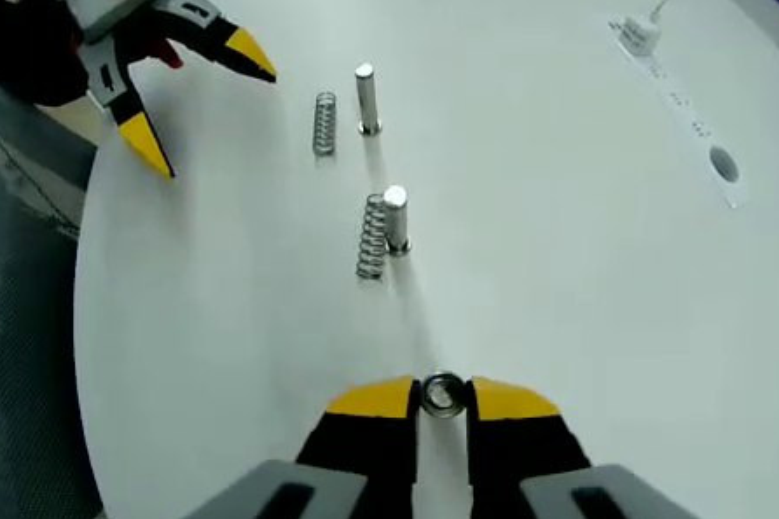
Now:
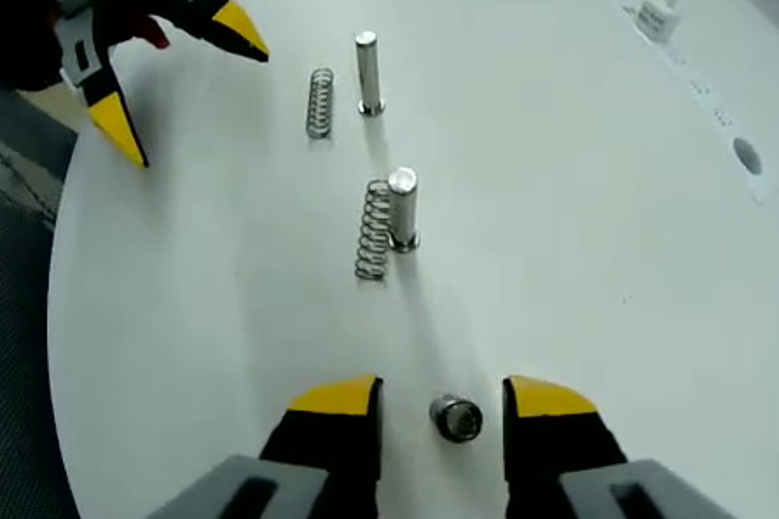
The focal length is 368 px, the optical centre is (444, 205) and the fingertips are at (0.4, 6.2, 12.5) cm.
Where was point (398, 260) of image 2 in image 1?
[393, 262]
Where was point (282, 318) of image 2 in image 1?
[294, 316]
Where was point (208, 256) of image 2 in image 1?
[227, 261]
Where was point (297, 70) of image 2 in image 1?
[303, 90]
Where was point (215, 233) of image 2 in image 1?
[233, 240]
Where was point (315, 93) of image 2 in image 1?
[320, 115]
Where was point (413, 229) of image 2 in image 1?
[405, 236]
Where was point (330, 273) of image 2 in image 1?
[335, 277]
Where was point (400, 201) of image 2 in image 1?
[394, 214]
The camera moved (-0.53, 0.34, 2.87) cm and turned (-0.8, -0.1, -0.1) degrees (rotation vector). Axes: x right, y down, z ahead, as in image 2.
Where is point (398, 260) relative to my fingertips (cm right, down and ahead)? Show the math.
In image 1: (393, 262)
Lens distortion: small
With the camera's turn undone = (393, 262) rotated by (0.8, 0.1, 0.1) degrees = (394, 257)
Shift in x = 394 - 398 = -4 px, too small to triangulate
Depth by eye ≈ 18.6 cm
Right of the camera = (x - centre x) · depth / focal length = (398 - 444) · 18.6 / 368 = -2.3 cm
Down from the camera = (y - centre y) · depth / focal length = (260 - 205) · 18.6 / 368 = 2.8 cm
From the fingertips = (right, down, depth) - fingertips = (-2.3, 2.8, 18.6) - (0.4, 6.2, 12.5) = (-2.7, -3.4, 6.1) cm
Between the fingers? no
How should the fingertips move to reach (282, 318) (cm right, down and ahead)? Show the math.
In image 1: (294, 316)
Lens distortion: too large to triangulate
Depth by eye ≈ 16.5 cm
Right of the camera ≈ -8.1 cm
Down from the camera ≈ 5.6 cm
From the fingertips = (right, down, depth) - fingertips = (-8.1, 5.6, 16.5) - (0.4, 6.2, 12.5) = (-8.5, -0.6, 4.0) cm
Between the fingers? no
